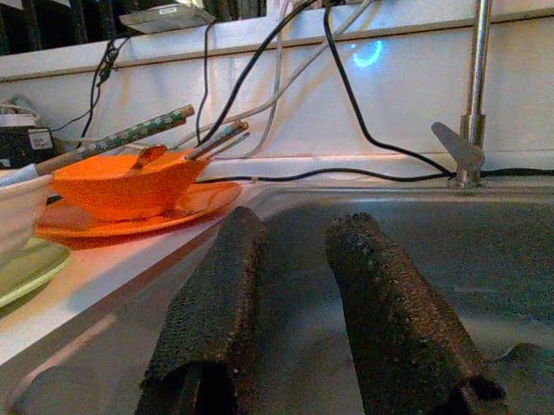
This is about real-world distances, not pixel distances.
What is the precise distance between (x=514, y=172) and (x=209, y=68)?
0.445m

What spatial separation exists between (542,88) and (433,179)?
168mm

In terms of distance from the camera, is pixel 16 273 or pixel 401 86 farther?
pixel 401 86

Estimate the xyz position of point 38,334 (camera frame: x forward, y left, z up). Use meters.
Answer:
(0.170, 0.116, -0.064)

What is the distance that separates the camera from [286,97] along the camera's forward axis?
19.48 inches

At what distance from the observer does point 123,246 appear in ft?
0.985

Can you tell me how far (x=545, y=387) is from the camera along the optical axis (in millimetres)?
351

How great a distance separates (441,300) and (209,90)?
51.5 centimetres

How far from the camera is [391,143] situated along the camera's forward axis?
48.2 centimetres

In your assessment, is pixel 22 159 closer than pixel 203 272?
No

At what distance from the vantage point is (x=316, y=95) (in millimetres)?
485

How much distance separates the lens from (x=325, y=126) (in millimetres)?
496

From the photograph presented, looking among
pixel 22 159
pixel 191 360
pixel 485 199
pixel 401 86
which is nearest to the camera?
pixel 191 360

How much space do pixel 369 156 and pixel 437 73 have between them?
5.26 inches

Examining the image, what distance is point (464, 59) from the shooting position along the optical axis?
1.408ft

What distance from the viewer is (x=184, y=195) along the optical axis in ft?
1.316

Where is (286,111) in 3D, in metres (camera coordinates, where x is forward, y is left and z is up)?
(0.502, -0.016, 0.133)

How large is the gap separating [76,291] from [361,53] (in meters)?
0.429

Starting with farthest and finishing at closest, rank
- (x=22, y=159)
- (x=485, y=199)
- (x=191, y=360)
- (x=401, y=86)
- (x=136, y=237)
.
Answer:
(x=22, y=159)
(x=401, y=86)
(x=485, y=199)
(x=136, y=237)
(x=191, y=360)

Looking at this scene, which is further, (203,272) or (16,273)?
(16,273)

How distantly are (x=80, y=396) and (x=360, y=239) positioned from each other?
11.5 cm

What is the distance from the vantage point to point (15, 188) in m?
0.182

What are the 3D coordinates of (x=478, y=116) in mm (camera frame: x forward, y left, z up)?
(405, -238, 103)
